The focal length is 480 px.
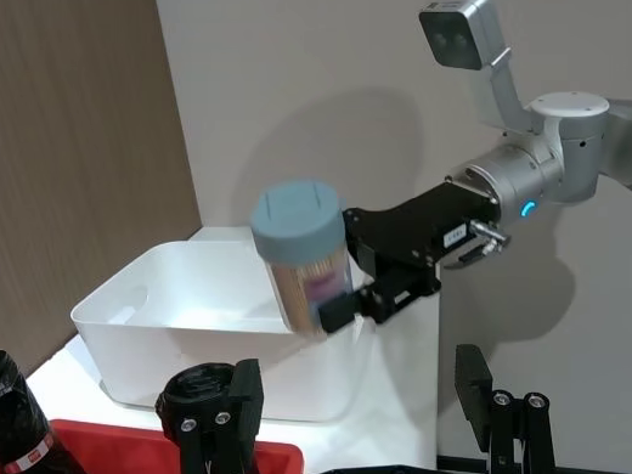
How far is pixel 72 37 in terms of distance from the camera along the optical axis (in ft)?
2.17

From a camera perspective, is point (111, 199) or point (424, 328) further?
point (111, 199)

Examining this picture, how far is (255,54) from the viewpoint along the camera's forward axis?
0.85m

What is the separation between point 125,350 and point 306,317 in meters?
0.29

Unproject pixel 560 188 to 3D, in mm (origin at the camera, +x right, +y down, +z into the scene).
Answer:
(195, -38, 368)

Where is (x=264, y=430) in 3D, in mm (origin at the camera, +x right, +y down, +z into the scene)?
(-51, 195, 495)

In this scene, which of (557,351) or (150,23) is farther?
(557,351)

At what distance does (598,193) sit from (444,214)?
0.69 meters

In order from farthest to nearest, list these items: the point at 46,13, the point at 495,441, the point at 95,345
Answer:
the point at 46,13 > the point at 95,345 > the point at 495,441

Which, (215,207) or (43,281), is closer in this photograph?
(43,281)

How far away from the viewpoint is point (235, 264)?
64.9cm

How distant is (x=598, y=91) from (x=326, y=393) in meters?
0.68

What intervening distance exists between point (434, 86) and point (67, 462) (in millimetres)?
731

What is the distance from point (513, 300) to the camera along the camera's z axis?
97.6cm

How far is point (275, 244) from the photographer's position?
9.70 inches

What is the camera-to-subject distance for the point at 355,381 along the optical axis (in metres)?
0.52

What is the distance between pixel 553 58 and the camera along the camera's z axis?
762 mm

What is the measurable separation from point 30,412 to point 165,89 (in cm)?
66.3

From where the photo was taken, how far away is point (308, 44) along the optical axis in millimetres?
825

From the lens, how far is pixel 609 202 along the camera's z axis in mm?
850

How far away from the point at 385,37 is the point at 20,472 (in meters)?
0.75

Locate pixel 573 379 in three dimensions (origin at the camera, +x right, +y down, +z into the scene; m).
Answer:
(0.561, 0.312, 1.030)

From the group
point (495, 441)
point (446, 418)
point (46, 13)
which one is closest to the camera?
point (495, 441)
